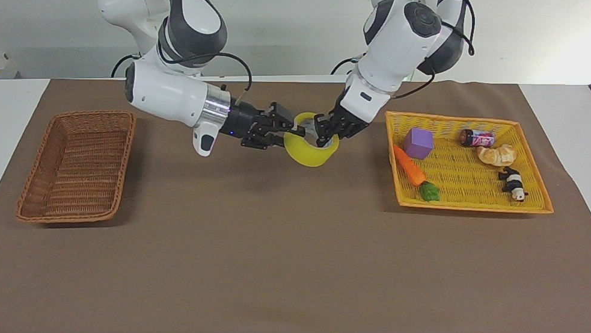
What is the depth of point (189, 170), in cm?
103.9
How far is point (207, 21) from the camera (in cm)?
59.9
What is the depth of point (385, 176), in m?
1.038
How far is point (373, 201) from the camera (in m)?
0.992
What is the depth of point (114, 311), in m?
0.817
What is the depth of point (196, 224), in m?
0.943
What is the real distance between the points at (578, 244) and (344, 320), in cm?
64.6
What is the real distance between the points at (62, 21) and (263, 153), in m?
1.314
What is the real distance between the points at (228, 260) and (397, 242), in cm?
42.2
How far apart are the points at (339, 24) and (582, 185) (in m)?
1.177
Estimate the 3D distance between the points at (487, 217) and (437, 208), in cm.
13.8
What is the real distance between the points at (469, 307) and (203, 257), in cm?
62.3
